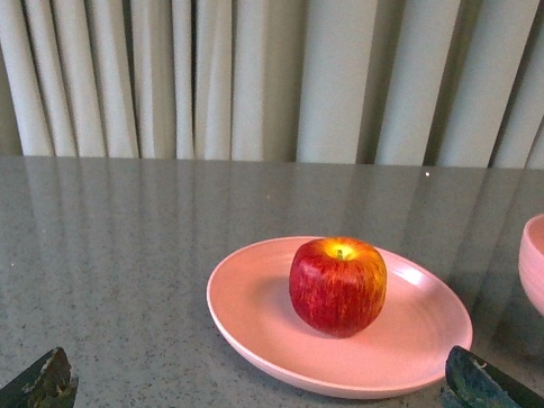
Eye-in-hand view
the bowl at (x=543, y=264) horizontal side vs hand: Right.
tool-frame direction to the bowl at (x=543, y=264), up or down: Down.
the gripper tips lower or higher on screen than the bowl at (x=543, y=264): Lower.
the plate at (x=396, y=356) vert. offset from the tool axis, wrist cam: 5.9 in down.
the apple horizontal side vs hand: Right.
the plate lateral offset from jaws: 4.9 in to the right.
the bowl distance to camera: 11.2 in.
